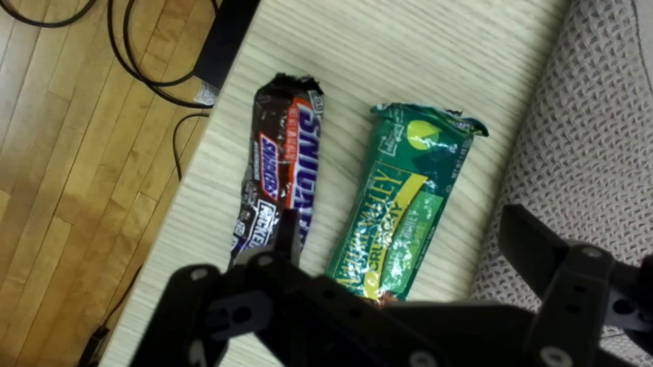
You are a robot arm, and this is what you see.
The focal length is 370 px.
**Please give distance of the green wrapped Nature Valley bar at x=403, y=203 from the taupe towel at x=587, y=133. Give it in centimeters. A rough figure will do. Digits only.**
8

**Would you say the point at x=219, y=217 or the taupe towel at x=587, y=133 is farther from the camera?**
point at x=219, y=217

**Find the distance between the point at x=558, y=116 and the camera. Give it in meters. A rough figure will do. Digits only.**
0.16

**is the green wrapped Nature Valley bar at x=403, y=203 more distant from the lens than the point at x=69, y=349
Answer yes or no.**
no

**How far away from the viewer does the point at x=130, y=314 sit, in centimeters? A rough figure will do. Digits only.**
22

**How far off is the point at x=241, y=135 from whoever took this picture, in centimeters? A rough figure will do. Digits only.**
19

